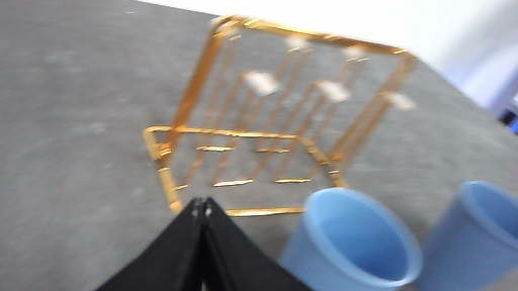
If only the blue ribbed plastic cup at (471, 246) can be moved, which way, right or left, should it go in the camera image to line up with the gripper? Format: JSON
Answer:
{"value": "left"}
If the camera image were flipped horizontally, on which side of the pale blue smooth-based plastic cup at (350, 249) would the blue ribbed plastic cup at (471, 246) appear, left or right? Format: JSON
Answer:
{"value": "left"}
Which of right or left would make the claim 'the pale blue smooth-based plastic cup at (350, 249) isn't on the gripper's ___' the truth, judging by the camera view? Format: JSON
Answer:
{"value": "left"}
